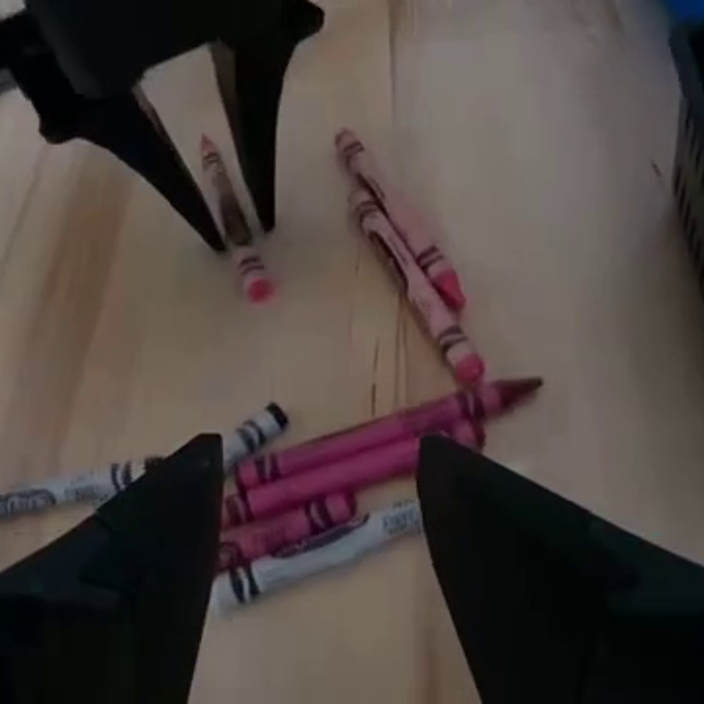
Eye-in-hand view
Query: How far should you strafe to line up with the pinkish-red crayon near (480,403)?
[1] left: 4.9 cm
[2] right: 4.9 cm
Result: [2]
Query: How far in the gripper's pointing direction does the pinkish-red crayon near (480,403) lie beyond the fingertips?
[1] 6.7 cm
[2] 3.8 cm
Result: [1]
